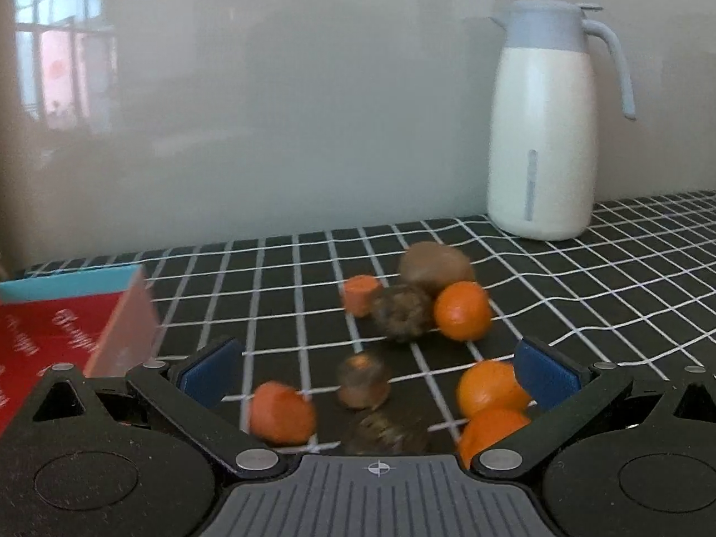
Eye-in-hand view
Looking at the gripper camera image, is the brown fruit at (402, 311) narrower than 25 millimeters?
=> No.
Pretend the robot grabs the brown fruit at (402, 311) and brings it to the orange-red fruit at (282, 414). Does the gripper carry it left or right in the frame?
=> Left.
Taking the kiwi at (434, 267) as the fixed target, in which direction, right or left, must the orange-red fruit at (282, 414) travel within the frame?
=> Right.
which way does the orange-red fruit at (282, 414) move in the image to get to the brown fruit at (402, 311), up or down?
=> Up.
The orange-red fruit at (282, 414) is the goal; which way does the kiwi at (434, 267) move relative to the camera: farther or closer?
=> Closer.
